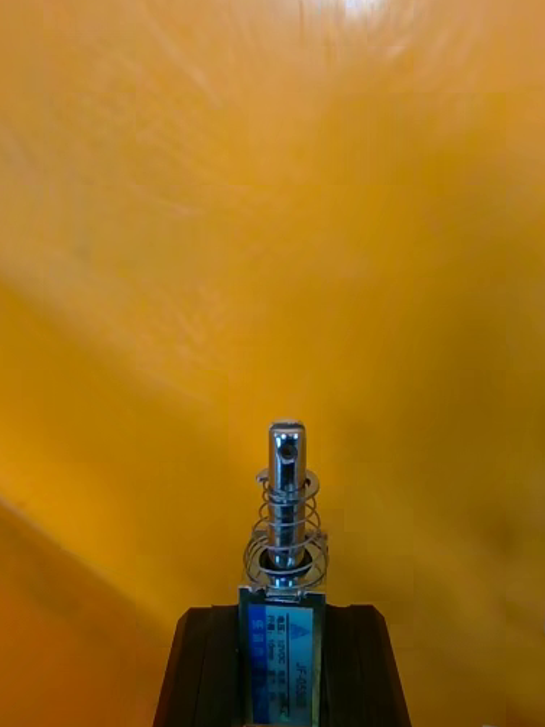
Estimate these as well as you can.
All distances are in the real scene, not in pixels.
Euclidean distance the spot at pixel 327,432 to the spot at pixel 247,461:
1.9 centimeters.
the spot at pixel 247,461 depth value:
12.6 centimeters.
the spot at pixel 538,385 camera range:
10.8 centimeters.
the spot at pixel 49,263 distance to camera:
11.7 centimeters.
the spot at pixel 73,49 depth (from camera):
10.1 centimeters.
line length the spot at pixel 49,263 to the spot at pixel 130,408:
3.5 centimeters.
